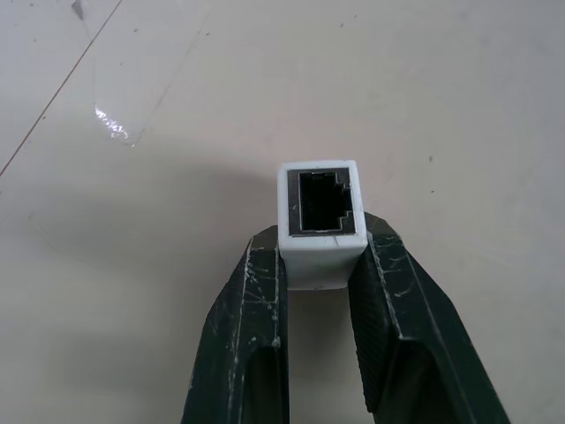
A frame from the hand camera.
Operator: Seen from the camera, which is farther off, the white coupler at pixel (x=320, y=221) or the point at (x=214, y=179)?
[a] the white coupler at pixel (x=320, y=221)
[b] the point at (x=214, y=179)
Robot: b
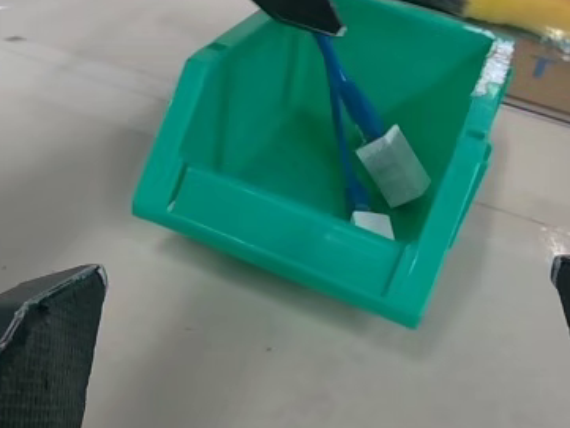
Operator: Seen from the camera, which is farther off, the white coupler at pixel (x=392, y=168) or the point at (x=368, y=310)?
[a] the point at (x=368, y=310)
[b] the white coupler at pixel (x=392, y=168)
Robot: b
